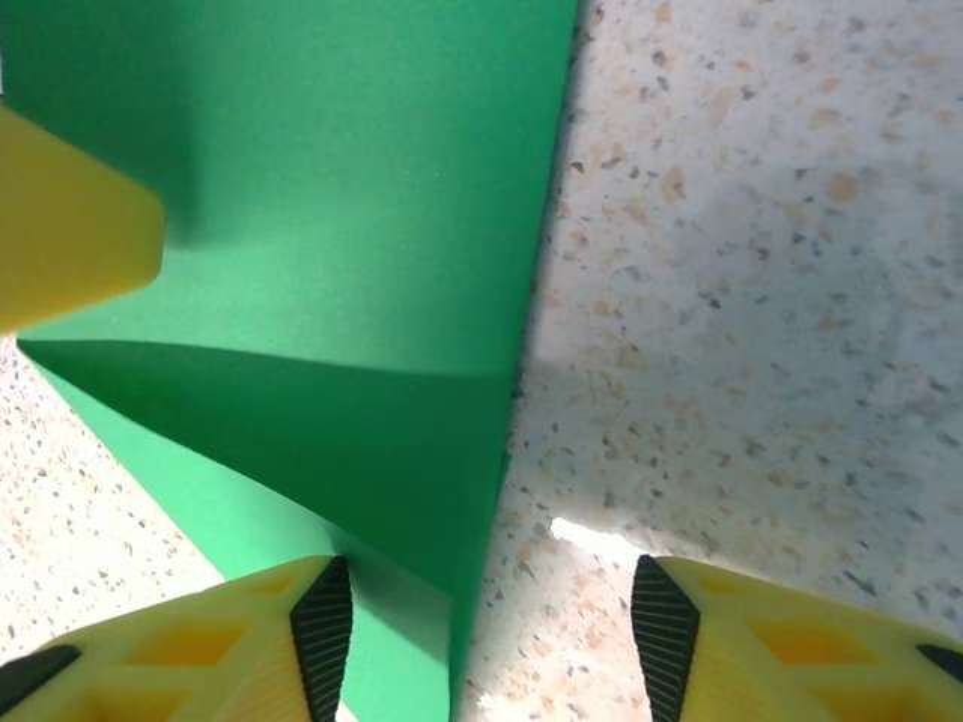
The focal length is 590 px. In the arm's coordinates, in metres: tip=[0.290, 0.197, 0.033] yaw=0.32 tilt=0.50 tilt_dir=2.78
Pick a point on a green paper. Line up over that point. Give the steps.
Green paper: at (303, 390)
Going straight down, the gripper lands at: (542, 523)
Offset right in the image ≈ -0.044 m
Offset up in the image ≈ 0.026 m
Image right, in the arm's axes = (cos(yaw), sin(yaw)) = (cos(0.32), sin(0.32)) = (0.949, 0.315)
Image up, in the arm's axes = (-sin(yaw), cos(yaw)) = (-0.315, 0.949)
Move = offset right × image right + offset up × image up = -0.044 × (0.949, 0.315) + 0.026 × (-0.315, 0.949) = (-0.050, 0.011) m
Target = tip + move = (0.290, 0.197) + (-0.050, 0.011) = (0.240, 0.208) m
Distance to move = √((-0.050)² + 0.011²) = 0.051 m
Lined up to begin with (within 0.02 m)? 0.051 ≥ 0.02, so no
